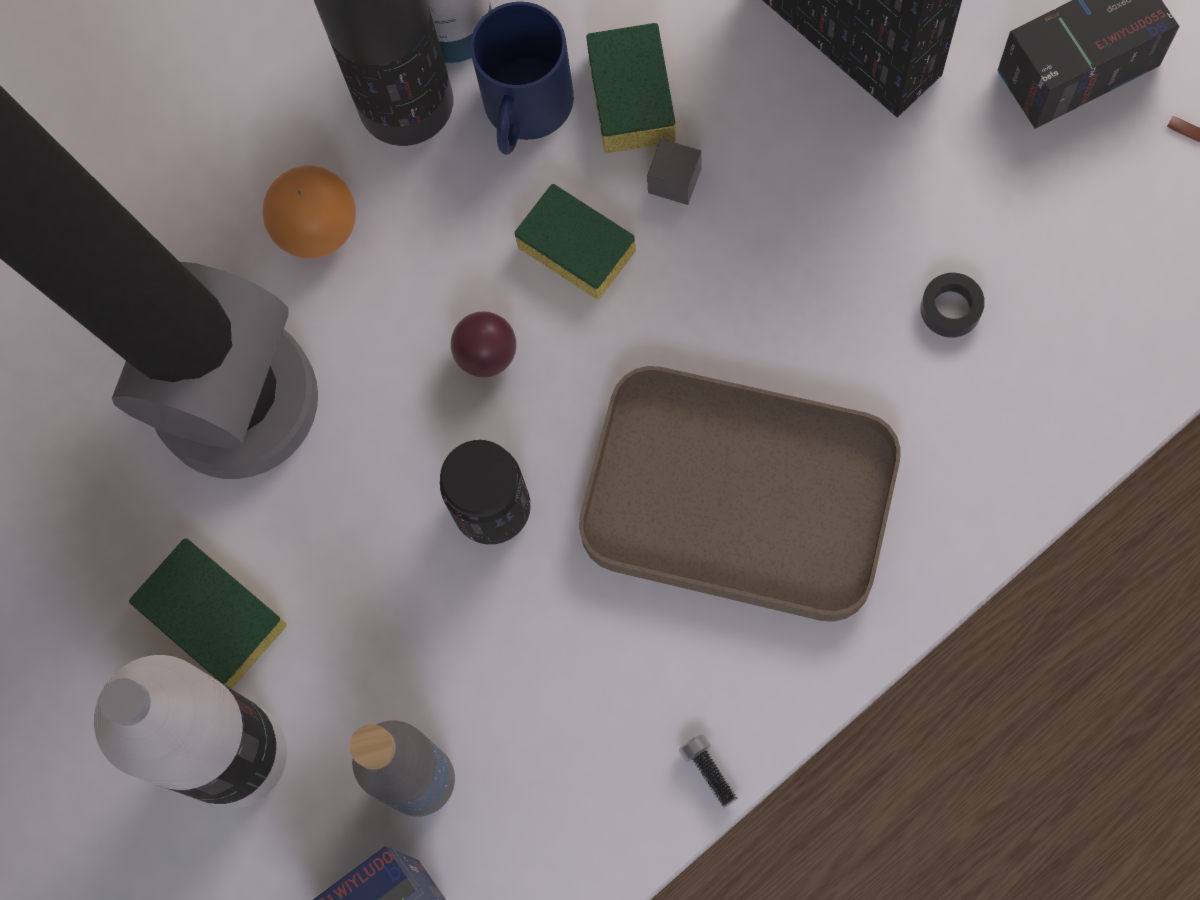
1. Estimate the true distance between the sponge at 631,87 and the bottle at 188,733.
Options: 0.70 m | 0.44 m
0.70 m
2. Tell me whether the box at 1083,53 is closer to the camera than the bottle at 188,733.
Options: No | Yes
No
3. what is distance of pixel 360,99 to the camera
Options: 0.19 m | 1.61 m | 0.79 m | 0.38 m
1.61 m
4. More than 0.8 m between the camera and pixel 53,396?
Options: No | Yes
Yes
